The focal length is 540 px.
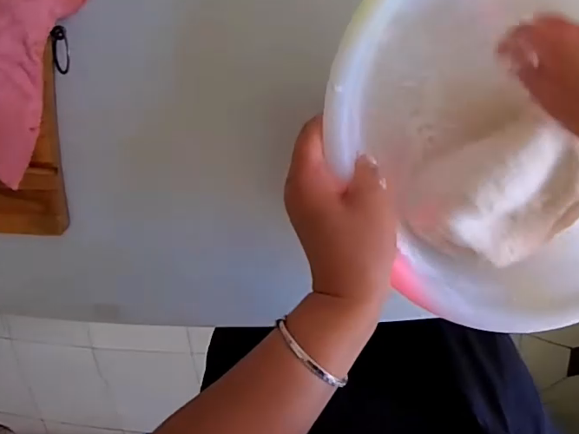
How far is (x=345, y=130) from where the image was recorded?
32.7 centimetres

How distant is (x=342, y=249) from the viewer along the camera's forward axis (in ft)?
1.020

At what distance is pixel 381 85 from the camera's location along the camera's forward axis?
1.358 ft

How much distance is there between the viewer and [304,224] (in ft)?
1.059

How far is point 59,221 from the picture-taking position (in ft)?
1.455

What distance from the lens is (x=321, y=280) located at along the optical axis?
32.2 cm

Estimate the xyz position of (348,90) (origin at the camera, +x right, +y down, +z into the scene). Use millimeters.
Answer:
(35, -77, 318)

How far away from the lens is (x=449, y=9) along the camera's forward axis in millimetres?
383

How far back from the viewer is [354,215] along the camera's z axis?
307 mm

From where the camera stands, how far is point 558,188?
1.254 feet

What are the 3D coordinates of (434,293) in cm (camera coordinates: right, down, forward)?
(10.1, 5.5, 36.7)
